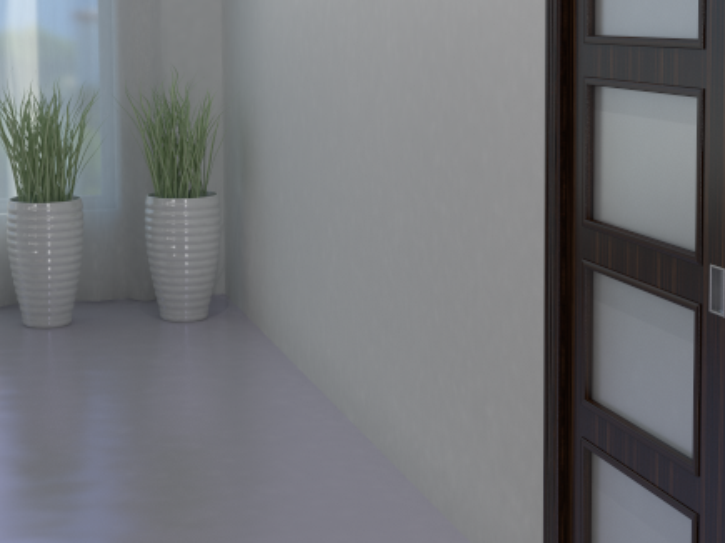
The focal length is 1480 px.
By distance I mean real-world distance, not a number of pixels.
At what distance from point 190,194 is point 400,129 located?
2.68 m

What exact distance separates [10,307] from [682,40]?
5.54 m

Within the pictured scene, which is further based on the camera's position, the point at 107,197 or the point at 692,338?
the point at 107,197

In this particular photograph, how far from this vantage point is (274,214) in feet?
23.1

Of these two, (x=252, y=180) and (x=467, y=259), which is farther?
(x=252, y=180)

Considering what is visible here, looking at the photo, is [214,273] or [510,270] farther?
[214,273]

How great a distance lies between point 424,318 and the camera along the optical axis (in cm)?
491

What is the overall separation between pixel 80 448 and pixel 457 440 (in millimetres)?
1567

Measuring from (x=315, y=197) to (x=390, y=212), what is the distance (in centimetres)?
108

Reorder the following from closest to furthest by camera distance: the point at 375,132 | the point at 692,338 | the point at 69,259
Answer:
1. the point at 692,338
2. the point at 375,132
3. the point at 69,259

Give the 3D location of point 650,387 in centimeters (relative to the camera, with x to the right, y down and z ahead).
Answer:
(65, 26, 346)

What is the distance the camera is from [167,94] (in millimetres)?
8104

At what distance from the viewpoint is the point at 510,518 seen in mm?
4262

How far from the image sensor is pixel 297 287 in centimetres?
664

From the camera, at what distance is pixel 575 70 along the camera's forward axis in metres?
3.69

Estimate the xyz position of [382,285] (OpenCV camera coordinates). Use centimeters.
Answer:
(7, 5, 535)

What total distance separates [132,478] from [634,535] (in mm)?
2105

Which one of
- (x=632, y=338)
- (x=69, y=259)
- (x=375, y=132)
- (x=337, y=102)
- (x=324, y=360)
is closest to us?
(x=632, y=338)

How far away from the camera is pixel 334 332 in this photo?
605cm

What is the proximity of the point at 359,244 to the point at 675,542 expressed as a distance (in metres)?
2.43

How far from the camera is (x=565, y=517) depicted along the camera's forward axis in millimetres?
3937

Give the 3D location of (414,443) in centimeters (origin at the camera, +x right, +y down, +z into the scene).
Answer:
(17, 58, 509)

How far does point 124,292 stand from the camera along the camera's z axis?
821 cm
